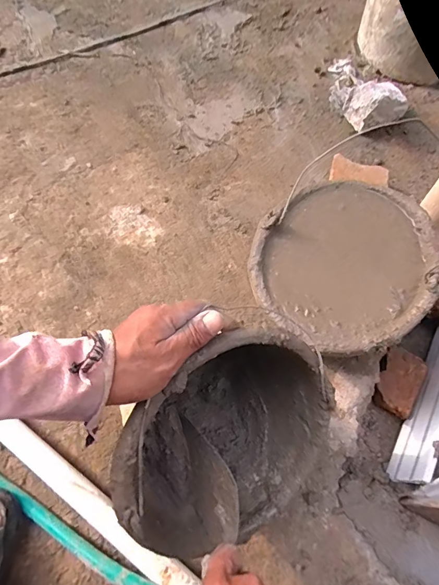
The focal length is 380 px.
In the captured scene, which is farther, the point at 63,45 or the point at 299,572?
the point at 63,45

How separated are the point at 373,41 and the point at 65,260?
0.784 m

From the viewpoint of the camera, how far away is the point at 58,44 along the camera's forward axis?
95.9cm

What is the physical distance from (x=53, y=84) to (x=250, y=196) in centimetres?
55.2

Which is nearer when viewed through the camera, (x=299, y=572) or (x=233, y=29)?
(x=299, y=572)

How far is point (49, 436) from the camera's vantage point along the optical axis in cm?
53.1

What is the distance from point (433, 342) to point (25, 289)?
2.230 ft

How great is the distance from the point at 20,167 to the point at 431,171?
0.799 meters

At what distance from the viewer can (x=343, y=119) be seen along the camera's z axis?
776 mm

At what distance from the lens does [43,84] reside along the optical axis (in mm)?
868

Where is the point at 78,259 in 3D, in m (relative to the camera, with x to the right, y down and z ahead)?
(-0.243, -0.056, 0.657)

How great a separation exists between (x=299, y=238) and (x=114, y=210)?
0.374 meters

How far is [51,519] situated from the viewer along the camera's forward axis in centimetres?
46.8

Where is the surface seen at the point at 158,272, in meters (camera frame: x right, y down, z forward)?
(-0.102, -0.033, 0.641)

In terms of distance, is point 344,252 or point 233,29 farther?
point 233,29

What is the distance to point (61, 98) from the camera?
2.773ft

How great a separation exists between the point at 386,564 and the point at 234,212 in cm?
55.5

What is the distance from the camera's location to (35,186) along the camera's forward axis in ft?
2.410

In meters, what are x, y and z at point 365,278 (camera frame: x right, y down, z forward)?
(0.175, -0.017, 0.456)

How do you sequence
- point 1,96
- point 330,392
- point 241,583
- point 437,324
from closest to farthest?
point 241,583, point 330,392, point 437,324, point 1,96

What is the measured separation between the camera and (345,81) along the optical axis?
0.817m

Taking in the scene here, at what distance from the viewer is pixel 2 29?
3.213ft

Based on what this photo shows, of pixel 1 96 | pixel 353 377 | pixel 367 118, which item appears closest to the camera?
pixel 353 377
